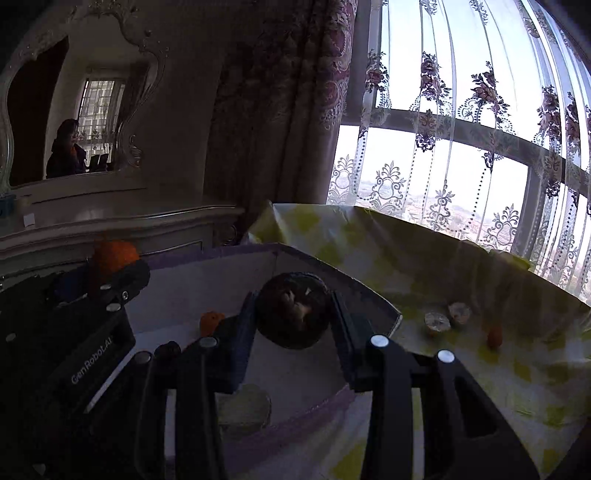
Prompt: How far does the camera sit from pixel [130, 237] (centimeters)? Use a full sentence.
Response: The distance between the lens and pixel [130, 237] is 41.4 centimeters.

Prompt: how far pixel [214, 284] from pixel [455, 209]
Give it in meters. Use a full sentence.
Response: The segment joining pixel [214, 284] and pixel [455, 209] has a length of 0.608 meters.

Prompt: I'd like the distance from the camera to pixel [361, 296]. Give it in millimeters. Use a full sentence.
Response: The distance between the lens and pixel [361, 296] is 295 millimeters.

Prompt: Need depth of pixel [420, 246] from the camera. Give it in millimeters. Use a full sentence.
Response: The z-distance from the camera to pixel [420, 246] is 519 millimeters.

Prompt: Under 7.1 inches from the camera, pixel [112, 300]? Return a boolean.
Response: true

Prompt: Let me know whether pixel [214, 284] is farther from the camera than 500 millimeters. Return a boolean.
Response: false

